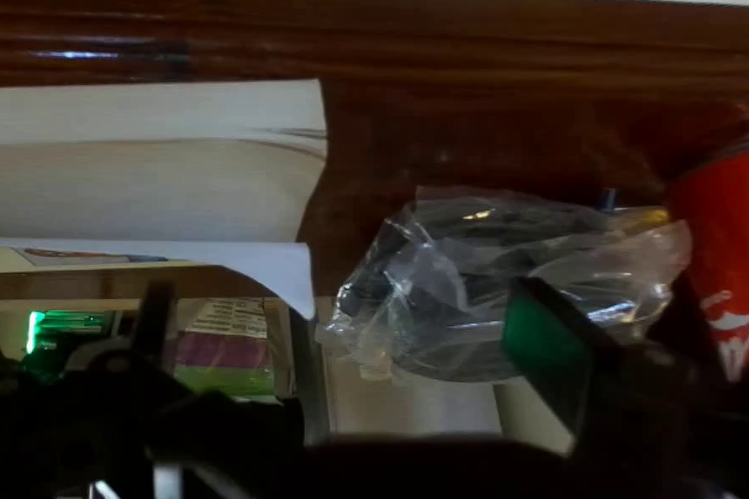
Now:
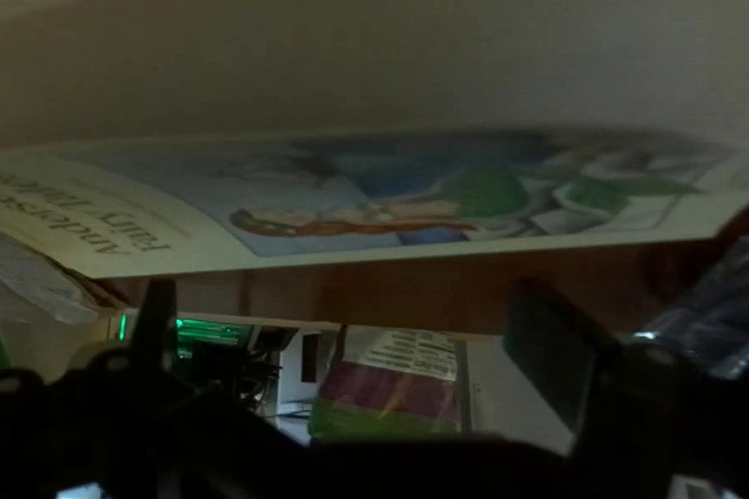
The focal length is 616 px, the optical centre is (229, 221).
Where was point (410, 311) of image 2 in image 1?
[207, 283]
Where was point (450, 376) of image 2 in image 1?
[262, 334]
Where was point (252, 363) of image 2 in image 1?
hidden
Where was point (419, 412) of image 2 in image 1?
[239, 365]
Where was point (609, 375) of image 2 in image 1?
on the gripper
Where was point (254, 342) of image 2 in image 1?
[116, 328]
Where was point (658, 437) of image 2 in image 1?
on the gripper
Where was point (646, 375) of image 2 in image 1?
on the gripper
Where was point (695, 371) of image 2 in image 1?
on the gripper
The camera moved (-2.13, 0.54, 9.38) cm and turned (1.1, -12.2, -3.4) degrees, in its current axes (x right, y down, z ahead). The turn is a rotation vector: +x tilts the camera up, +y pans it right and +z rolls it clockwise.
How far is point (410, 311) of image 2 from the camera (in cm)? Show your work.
In image 1: (207, 283)
Lens distortion: small
Corrected for the turn = (207, 283) rotated by (-1.1, 12.2, 3.4) degrees = (335, 299)
Shift in x = 335 - 410 = -75 px
Pixels from centre = 335 - 229 = 106 px
Depth = (focal length * move right - pixels from centre * move ahead) / shift = (616 * (-2.13) - 106 * 9.38) / (-75) = (-1312.08 - 994.28) / (-75) = -2306.36 / (-75) = 30.8 cm
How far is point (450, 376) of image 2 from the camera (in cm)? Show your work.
In image 1: (262, 334)
Lens distortion: small
Corrected for the turn = (262, 334) rotated by (-1.1, 12.2, 3.4) degrees = (390, 356)
Shift in x = 390 - 450 = -60 px
Pixels from centre = 390 - 229 = 161 px
Depth = (focal length * move right - pixels from centre * move ahead) / shift = (616 * (-2.13) - 161 * 9.38) / (-60) = (-1312.08 - 1510.18) / (-60) = -2822.26 / (-60) = 47.0 cm
